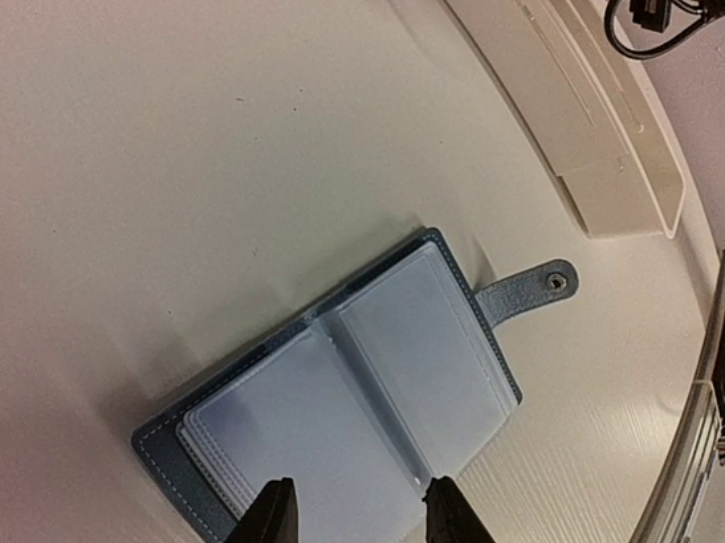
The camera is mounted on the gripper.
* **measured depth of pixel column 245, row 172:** 0.17 m
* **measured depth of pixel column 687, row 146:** 0.53 m
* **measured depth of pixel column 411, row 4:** 0.25 m
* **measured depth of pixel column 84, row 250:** 0.13 m
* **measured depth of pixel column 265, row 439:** 0.15 m
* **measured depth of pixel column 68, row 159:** 0.13 m
